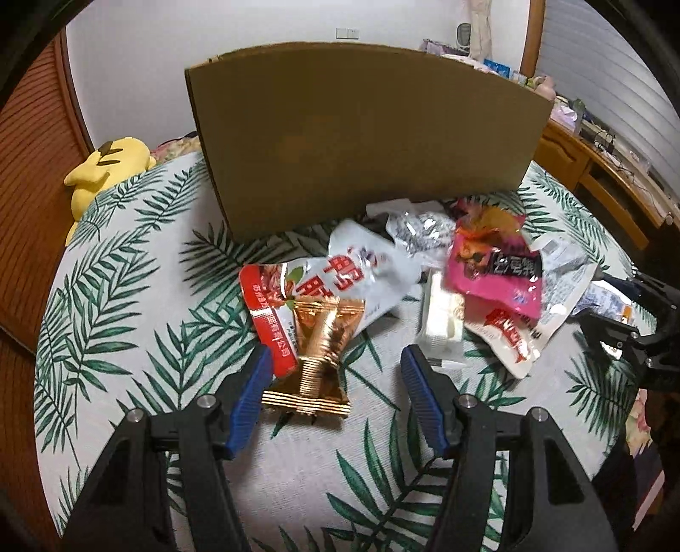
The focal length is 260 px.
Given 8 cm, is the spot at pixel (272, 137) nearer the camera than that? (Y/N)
N
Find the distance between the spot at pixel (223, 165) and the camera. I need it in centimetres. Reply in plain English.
The spot at pixel (223, 165) is at a depth of 12.1 cm.
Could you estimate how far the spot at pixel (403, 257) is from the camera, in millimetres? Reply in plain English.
The range from the camera to the spot at pixel (403, 257) is 150 mm.
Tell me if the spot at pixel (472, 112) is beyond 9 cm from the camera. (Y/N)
Y
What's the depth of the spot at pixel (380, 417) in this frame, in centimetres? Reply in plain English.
The spot at pixel (380, 417) has a depth from the camera of 11.0 cm.
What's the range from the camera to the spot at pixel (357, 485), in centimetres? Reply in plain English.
Along the camera's viewing axis, the spot at pixel (357, 485) is 9.0 cm out.
